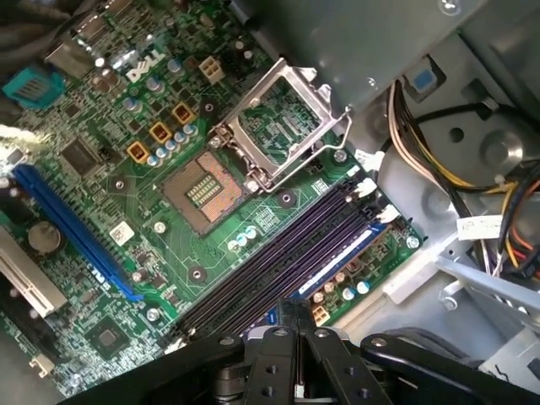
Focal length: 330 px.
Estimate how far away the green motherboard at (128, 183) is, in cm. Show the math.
True size ≈ 15.5 cm
Endpoints: (52, 104), (221, 280)
Size in the image = sqrt((221 - 52)^2 + (280 - 104)^2) = 244 px
Depth = focal length * true size / size in the image = 330 * 15.5 / 244 = 21.0 cm
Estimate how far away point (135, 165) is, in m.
0.21
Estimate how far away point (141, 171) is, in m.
0.21
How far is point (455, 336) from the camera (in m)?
0.23
